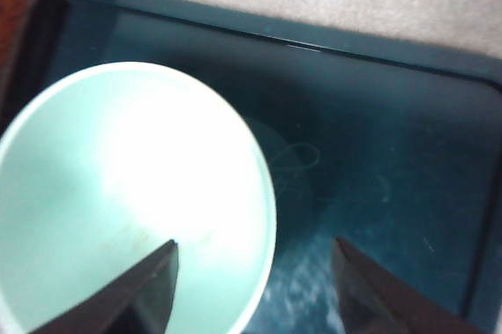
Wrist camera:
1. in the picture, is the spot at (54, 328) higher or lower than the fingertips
Lower.
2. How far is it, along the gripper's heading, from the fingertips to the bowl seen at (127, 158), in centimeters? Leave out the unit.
8.3
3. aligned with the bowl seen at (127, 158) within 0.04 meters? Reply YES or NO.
NO.
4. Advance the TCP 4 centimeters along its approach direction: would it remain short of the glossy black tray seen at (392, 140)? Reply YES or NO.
YES.
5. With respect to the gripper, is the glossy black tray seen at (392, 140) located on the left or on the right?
right
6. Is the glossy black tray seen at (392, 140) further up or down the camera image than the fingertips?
Up.
